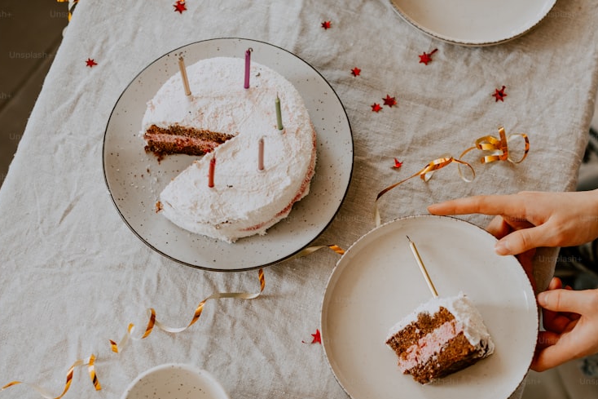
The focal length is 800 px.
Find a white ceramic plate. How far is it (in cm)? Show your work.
Position in the image: (154, 175)
Edge pixels: (105, 173), (352, 153)
Span in the image = √((352 - 105)² + (173 - 153)²) = 248 px
Real span ≈ 24.1 cm
Distance = focal length × real span / span in the image = 800 × 24.1 / 248 = 77.7 cm
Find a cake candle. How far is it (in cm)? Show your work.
Position in the image: (423, 268)
Edge pixels: (406, 235), (436, 296)
Span in the image = √((436 - 406)² + (296 - 235)²) = 68 px
Real span ≈ 6.5 cm
Distance = focal length × real span / span in the image = 800 × 6.5 / 68 = 76.5 cm
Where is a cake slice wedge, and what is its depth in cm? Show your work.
Position in the image: (440, 339)
Edge pixels: (396, 353), (483, 323)
Span in the image = √((483 - 396)² + (353 - 323)²) = 92 px
Real span ≈ 8.4 cm
Distance = focal length × real span / span in the image = 800 × 8.4 / 92 = 73.0 cm
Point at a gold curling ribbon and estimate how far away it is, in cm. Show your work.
Position in the image: (444, 161)
Edge pixels: (374, 200), (527, 136)
Span in the image = √((527 - 374)² + (200 - 136)²) = 166 px
Real span ≈ 16.6 cm
Distance = focal length × real span / span in the image = 800 × 16.6 / 166 = 80.0 cm
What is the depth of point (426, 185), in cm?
81.0
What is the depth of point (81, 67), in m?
0.827
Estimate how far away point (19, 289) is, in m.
0.777
